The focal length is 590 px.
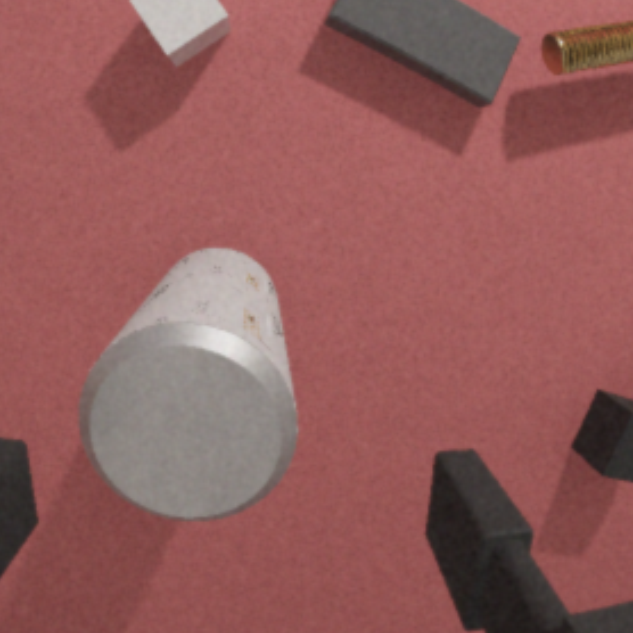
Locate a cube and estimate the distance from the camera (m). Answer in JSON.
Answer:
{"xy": [622, 438], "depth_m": 0.263}

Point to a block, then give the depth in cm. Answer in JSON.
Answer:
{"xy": [183, 12], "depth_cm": 20.3}

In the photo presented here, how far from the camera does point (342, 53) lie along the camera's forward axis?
0.787 ft

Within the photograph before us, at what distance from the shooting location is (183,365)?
12.8 centimetres

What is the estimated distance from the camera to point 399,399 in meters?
0.282

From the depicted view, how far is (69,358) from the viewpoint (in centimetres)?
26.1

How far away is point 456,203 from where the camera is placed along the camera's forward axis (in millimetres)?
262

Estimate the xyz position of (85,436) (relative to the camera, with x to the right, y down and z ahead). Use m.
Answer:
(-0.055, 0.029, 0.133)

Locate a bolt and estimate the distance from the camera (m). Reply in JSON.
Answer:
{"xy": [627, 42], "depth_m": 0.219}

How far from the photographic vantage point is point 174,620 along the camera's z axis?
30.5 cm

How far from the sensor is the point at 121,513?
28.4 centimetres

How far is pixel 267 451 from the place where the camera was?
0.136m

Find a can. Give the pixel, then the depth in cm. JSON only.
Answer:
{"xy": [194, 395], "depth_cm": 13.0}
